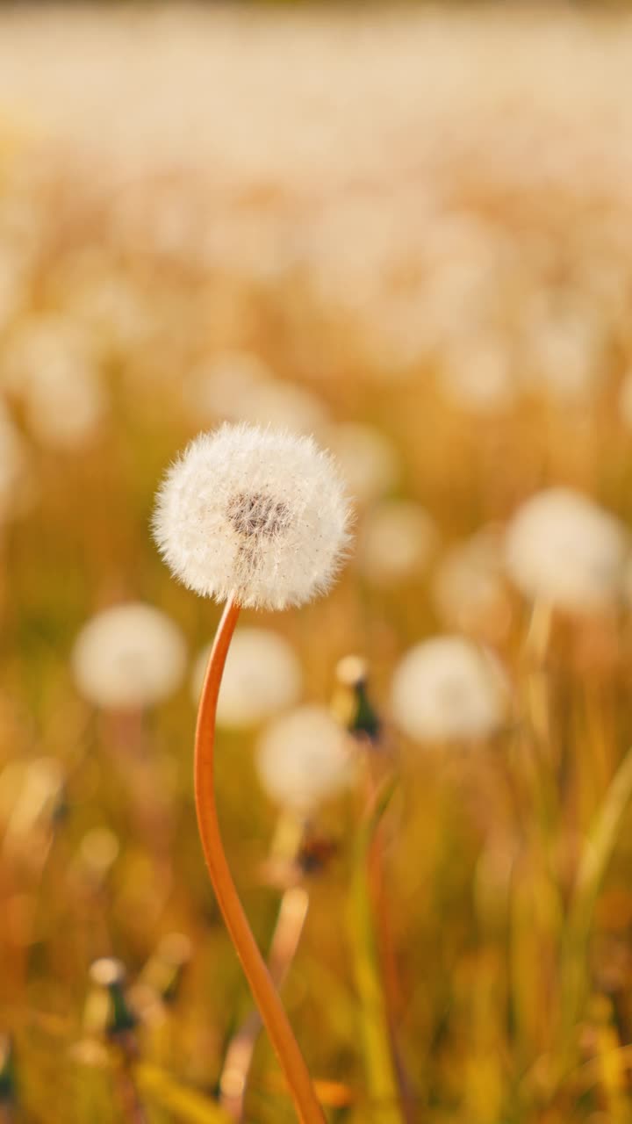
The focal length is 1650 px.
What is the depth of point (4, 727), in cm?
76.9
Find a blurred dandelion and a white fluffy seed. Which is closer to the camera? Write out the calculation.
Blurred dandelion: pixel (567, 551), depth ≈ 57.8 cm
White fluffy seed: pixel (253, 517), depth ≈ 34.1 cm
Comparison: 34.1 < 57.8
Closer to the camera: white fluffy seed
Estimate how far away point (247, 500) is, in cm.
34.2
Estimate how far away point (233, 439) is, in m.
0.348
